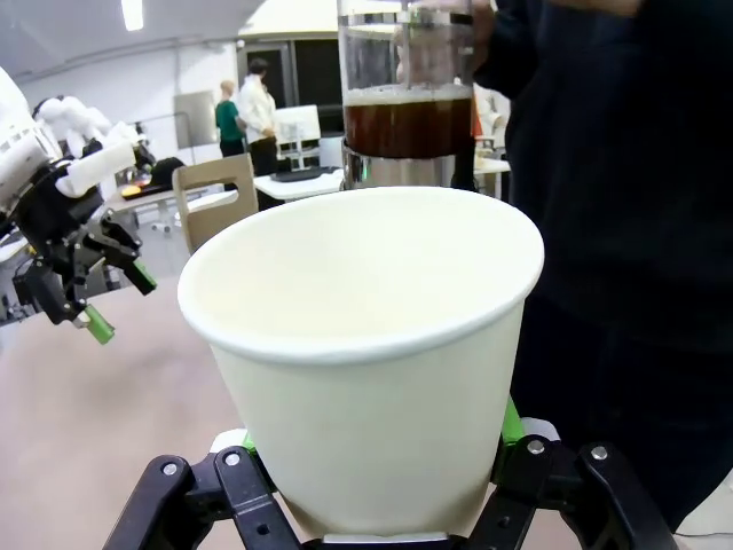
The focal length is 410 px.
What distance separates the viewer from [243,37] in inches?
210.89

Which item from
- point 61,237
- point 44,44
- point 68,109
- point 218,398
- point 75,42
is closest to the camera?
point 61,237

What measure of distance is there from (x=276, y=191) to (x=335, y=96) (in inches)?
215.36

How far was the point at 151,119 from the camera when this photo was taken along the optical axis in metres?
5.157

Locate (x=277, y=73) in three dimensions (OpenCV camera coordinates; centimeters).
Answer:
(-136.9, -322.5, 579.0)

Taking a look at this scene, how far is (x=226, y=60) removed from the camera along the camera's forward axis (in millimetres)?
5402

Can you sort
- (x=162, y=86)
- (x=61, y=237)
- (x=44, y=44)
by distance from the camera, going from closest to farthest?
1. (x=61, y=237)
2. (x=44, y=44)
3. (x=162, y=86)

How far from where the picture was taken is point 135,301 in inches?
25.73

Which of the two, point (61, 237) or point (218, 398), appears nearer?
point (61, 237)

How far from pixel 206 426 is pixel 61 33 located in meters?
5.388

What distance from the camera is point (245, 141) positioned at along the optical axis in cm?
400.1

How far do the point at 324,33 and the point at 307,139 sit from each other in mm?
2362

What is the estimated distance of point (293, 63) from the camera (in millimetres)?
5833

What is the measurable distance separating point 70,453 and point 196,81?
6.295m

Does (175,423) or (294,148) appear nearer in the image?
(175,423)

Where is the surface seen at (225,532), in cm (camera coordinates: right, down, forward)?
(-10.2, 17.9, 25.2)

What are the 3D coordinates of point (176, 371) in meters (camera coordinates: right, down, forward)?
(-0.223, 0.104, 0.451)

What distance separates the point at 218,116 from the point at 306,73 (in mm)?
2391

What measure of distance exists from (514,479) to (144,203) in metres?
1.847

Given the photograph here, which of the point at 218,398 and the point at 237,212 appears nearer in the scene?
the point at 218,398

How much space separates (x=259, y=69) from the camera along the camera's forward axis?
376.4cm

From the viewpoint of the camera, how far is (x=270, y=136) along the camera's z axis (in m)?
3.931

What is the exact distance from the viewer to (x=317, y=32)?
5.731 metres
